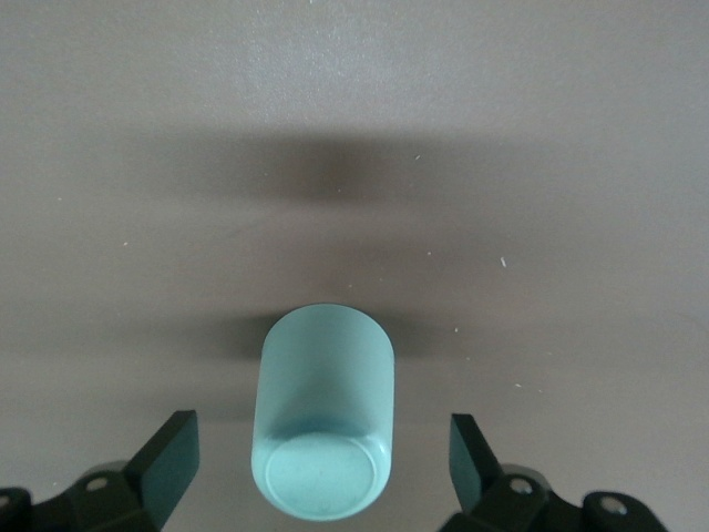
Q1. Who's closer to the camera, pixel (204, 329) or pixel (339, 398)? Answer in JSON.
A1. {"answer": "pixel (339, 398)"}

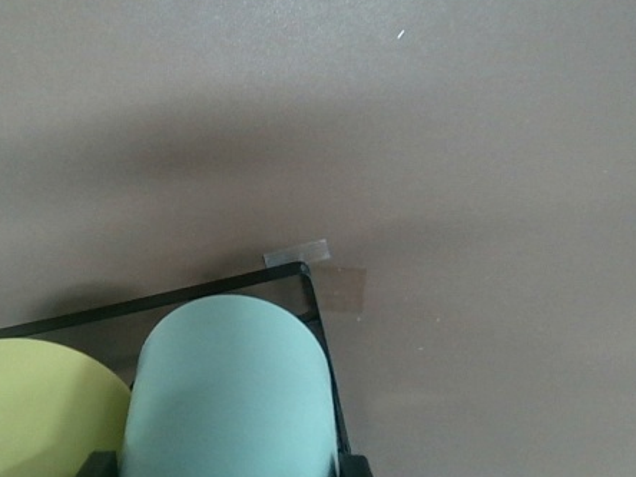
Q2. Who's closer to the camera, pixel (206, 161) or the mint green cup @ (224, 407)? Answer in JSON.
A2. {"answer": "mint green cup @ (224, 407)"}

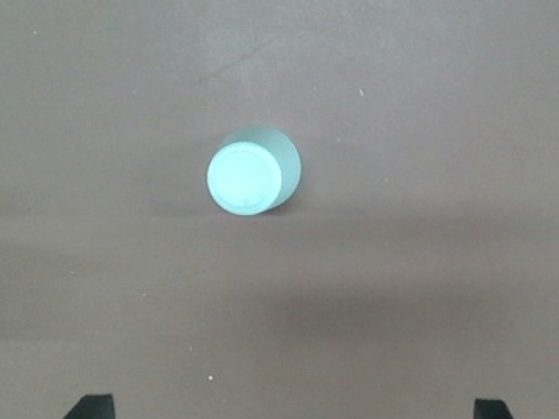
Q3. Who's closer to the camera, the mint green tumbler @ (252, 173) or pixel (7, 137)? Answer in JSON.
A3. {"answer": "mint green tumbler @ (252, 173)"}

